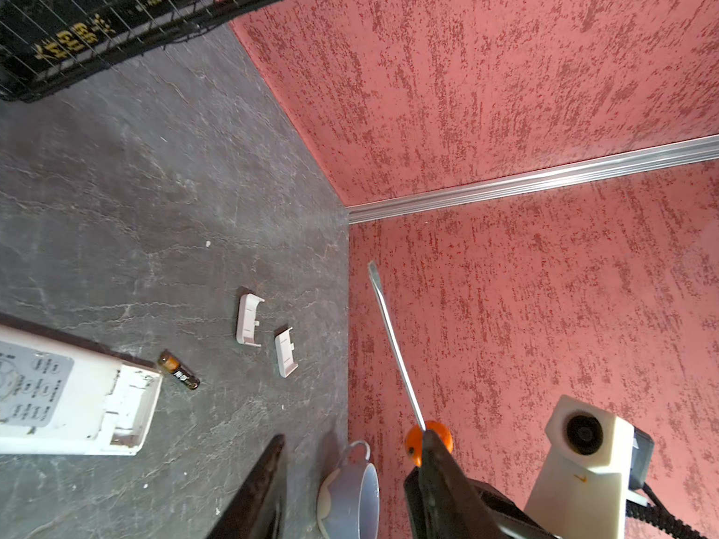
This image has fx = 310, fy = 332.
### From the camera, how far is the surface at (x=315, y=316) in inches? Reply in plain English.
That's 22.2 in.

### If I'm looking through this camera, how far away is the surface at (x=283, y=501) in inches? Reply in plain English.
Looks like 3.4 in.

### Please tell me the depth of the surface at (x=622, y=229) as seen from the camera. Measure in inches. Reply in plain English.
Roughly 26.9 in from the viewpoint.

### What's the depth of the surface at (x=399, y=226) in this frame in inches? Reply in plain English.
Somewhere near 33.2 in.

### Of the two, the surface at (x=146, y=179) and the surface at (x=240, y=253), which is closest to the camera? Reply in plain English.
The surface at (x=146, y=179), by the look of it.

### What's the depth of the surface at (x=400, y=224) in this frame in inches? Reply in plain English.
Depth: 33.2 in.

